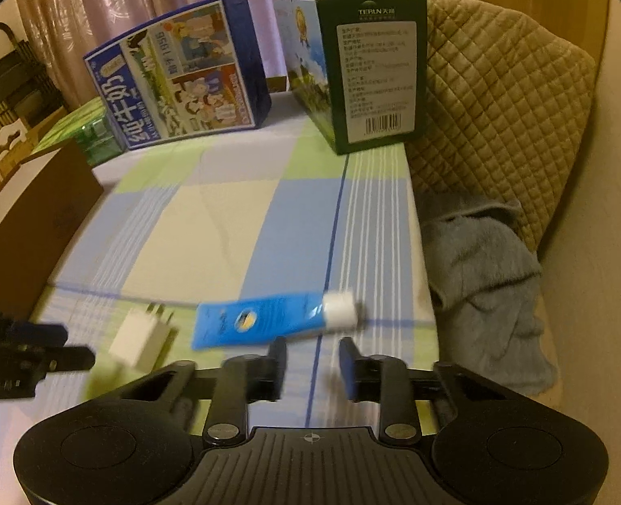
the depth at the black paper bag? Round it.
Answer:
I don't see a black paper bag.
Where in the image can you see a charger?
Answer:
(140,339)
Could you tell me how far apart the grey towel at (486,291) and pixel (403,316) really are? No need to be exact.
Answer:
349 mm
From where this photo was taken, how far away is pixel (551,355)? No need to be exact.
Answer:
438 mm
What is the Euclidean distance between pixel (276,181) and pixel (409,125)? No need to be exact.
Answer:
185 mm
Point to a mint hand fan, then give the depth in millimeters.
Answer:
I can't tell, because I don't see any mint hand fan.
Give a pixel on a tube, and its distance along the optical axis in millimeters.
Answer:
(255,321), 235 mm
